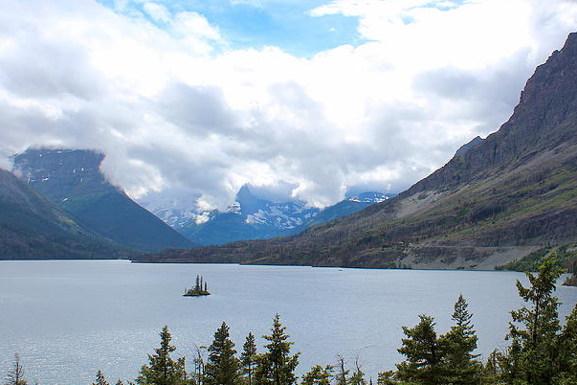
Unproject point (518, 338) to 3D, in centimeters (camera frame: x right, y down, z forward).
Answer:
(1076, 685, 2677)

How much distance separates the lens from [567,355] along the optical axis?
995 inches

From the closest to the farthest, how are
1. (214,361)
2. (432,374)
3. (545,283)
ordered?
(545,283) < (432,374) < (214,361)

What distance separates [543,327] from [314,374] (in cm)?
1756

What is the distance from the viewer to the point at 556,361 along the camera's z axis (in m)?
24.8

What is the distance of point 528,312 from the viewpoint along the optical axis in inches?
1018

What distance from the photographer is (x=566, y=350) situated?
2480 cm

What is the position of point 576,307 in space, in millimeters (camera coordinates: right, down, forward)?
(13121, 5282, 25737)

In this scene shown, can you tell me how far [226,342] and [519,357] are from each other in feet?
164

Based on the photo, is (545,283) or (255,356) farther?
(255,356)

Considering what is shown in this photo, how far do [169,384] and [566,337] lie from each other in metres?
25.9

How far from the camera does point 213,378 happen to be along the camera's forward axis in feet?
232

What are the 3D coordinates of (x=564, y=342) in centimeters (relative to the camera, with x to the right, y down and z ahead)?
(1211, 660, 2495)

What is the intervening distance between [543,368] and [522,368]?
891mm

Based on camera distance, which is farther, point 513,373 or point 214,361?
point 214,361

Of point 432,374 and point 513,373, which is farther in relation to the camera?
point 432,374

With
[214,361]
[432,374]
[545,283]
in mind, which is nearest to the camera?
[545,283]

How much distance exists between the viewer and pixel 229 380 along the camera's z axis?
69.3 m

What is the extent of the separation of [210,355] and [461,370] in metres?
44.3

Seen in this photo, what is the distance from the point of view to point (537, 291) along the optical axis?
26.1 m

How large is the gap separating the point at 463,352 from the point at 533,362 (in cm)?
1270

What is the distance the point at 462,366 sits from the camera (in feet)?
124

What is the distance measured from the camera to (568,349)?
2480cm
